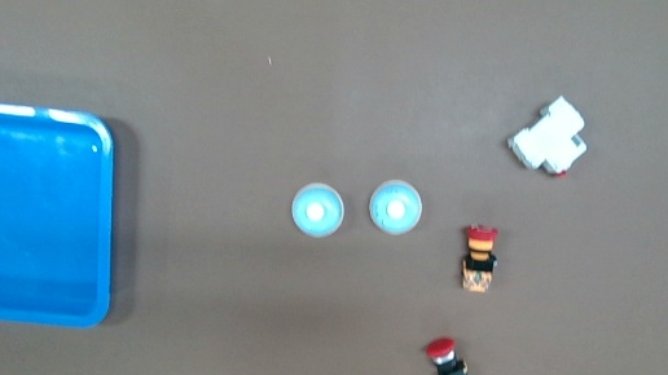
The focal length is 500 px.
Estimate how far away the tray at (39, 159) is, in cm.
61.9
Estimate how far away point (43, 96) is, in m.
0.612
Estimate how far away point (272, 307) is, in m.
0.648
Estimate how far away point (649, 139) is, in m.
0.612
